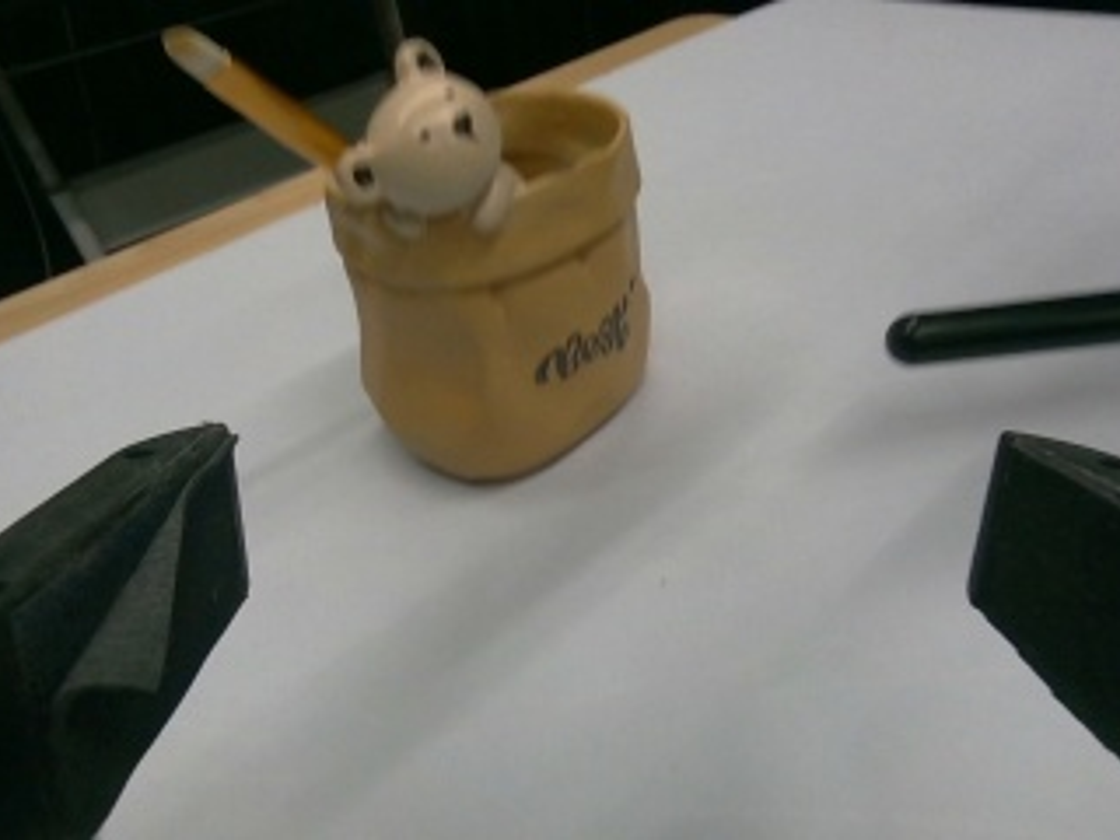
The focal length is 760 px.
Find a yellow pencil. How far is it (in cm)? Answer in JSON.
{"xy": [257, 96], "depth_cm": 13.4}
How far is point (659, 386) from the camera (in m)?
0.230
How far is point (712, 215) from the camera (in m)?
0.306
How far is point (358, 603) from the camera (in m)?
0.184
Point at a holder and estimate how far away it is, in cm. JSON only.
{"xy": [505, 323], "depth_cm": 17.7}
